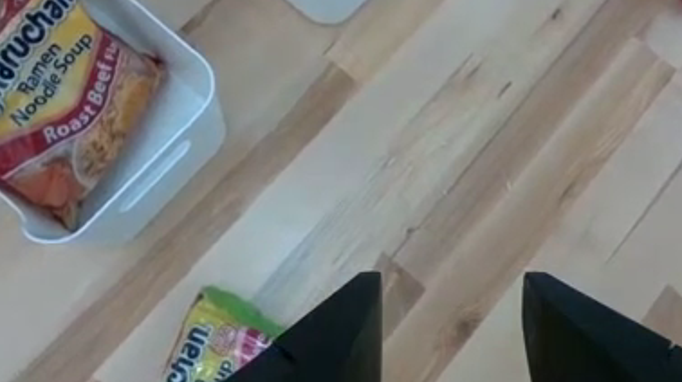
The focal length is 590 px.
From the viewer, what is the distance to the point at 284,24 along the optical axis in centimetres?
45.5

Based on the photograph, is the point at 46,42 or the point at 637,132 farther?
the point at 637,132

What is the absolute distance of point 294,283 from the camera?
1.338 feet

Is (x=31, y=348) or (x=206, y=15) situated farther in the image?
(x=206, y=15)

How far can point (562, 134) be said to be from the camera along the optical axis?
430 millimetres

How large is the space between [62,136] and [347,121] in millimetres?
186

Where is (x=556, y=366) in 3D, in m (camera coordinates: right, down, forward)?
(0.033, 0.027, 0.085)

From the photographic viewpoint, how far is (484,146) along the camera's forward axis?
1.407 ft

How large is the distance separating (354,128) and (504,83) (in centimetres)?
12.1

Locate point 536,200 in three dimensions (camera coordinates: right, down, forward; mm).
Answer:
(145, 7, 418)

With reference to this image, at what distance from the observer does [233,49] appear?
1.479ft

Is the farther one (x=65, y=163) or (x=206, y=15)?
(x=206, y=15)

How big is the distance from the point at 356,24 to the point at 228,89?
0.110 meters

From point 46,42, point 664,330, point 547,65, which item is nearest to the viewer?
point 46,42

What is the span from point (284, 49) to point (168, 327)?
21.7cm

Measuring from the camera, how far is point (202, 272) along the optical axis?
411 millimetres

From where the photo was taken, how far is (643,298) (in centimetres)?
39.9

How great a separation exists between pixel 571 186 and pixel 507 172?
0.049 m

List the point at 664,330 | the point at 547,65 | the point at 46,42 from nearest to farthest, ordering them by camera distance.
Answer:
the point at 46,42
the point at 664,330
the point at 547,65

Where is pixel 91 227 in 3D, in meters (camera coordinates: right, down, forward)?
(-0.137, 0.021, 0.337)

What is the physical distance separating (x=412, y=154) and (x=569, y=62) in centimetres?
14.7

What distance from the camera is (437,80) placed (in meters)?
0.442

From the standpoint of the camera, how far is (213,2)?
1.510 ft
